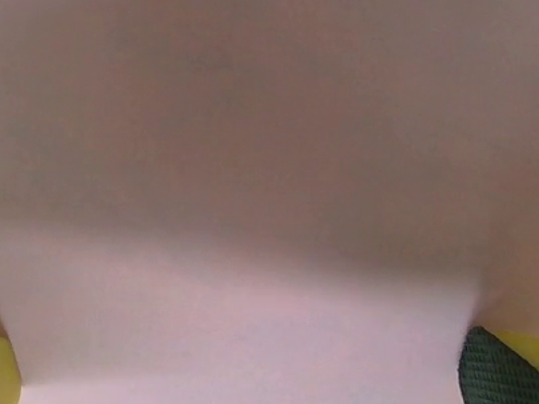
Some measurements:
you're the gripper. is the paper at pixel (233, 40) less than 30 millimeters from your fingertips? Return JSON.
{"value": false}
